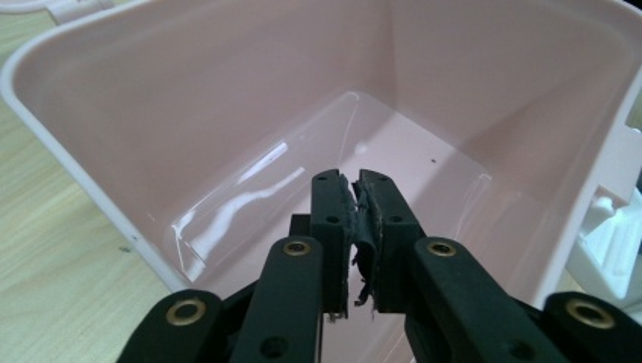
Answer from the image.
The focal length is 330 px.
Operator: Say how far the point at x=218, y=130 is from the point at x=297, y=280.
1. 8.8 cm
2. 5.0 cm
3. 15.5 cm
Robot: 3
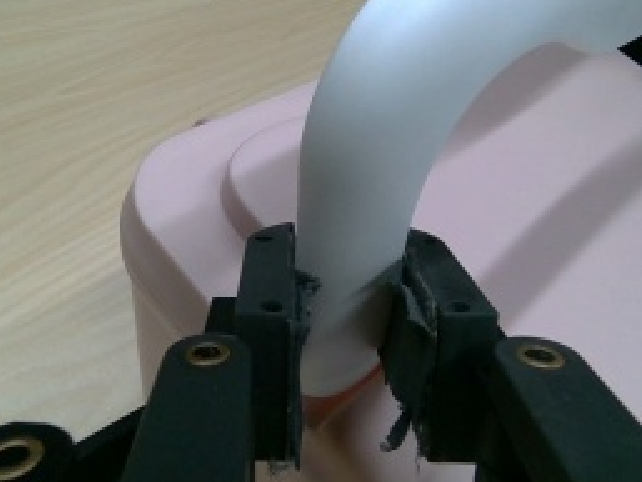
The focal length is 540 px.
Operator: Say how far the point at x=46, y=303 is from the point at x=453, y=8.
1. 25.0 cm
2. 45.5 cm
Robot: 1
